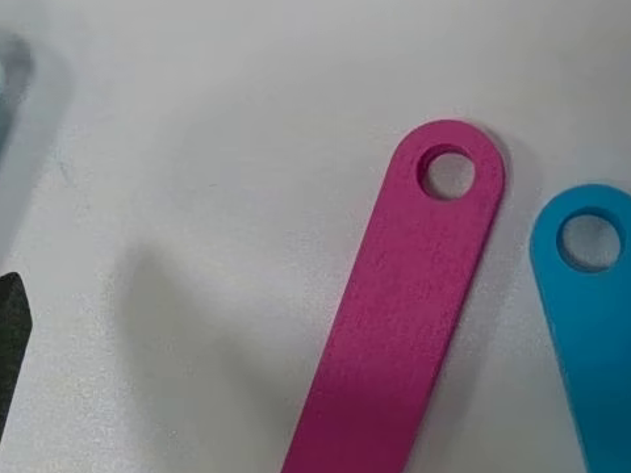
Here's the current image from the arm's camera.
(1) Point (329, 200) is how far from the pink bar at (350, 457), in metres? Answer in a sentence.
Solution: As the crow flies, the pink bar at (350, 457) to point (329, 200) is 0.043 metres.
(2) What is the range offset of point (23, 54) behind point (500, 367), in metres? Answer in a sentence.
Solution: Depth-wise, point (23, 54) exceeds point (500, 367) by 0.026 metres.
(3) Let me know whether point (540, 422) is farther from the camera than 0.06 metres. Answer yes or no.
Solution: Yes.
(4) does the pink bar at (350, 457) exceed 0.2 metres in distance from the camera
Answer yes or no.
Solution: No.
